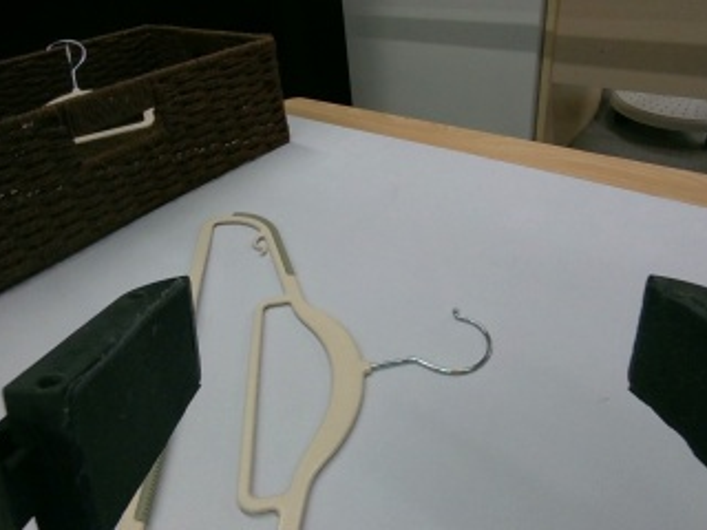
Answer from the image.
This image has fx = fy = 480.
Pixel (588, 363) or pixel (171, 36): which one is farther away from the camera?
Pixel (171, 36) lies farther out.

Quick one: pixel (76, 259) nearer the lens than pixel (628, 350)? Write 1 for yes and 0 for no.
0

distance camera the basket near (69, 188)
About 0.418 metres from the camera.

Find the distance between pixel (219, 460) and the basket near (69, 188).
About 0.290 metres apart.

